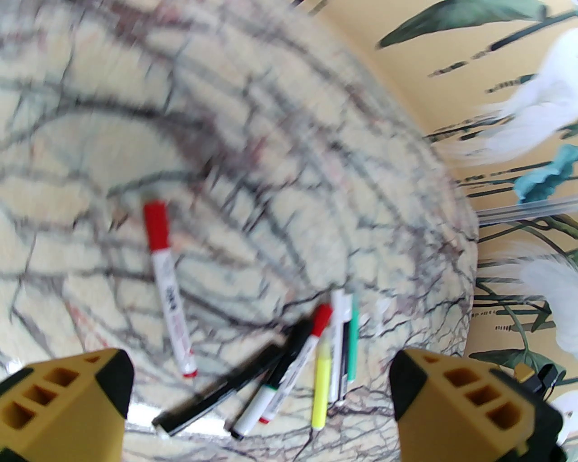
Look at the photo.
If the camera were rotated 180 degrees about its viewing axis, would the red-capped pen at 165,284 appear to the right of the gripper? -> yes
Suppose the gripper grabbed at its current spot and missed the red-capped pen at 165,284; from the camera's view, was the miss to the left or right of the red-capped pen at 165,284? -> right
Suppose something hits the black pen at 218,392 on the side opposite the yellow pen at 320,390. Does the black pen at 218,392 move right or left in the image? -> right
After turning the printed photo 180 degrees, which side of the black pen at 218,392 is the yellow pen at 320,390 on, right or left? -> left
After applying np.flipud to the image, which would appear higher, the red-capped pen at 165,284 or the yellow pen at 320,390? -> the yellow pen
